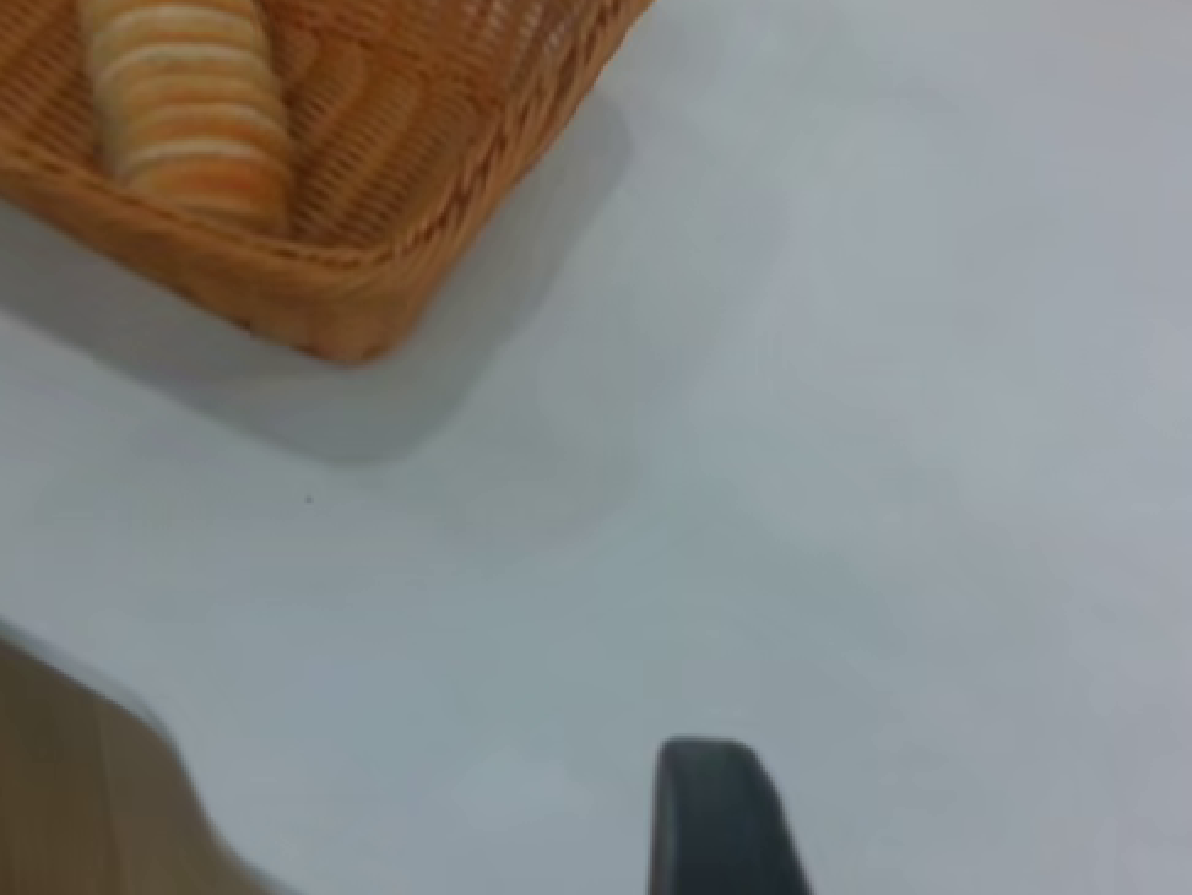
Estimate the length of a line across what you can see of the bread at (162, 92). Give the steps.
True size ≈ 6.1 cm
Opposite edges: (97, 106), (272, 70)
Size in pixels = sqrt((272 - 97)^2 + (106 - 70)^2) = 179 px
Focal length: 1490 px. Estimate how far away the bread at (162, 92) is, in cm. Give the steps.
Distance = focal length * true size / size in pixels = 1490 * 6.1 / 179 = 50.8 cm
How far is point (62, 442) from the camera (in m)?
0.492
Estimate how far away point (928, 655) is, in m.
0.470
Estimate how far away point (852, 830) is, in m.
0.440
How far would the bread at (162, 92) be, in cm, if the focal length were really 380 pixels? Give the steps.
Distance = focal length * true size / size in pixels = 380 * 6.1 / 179 = 12.9 cm
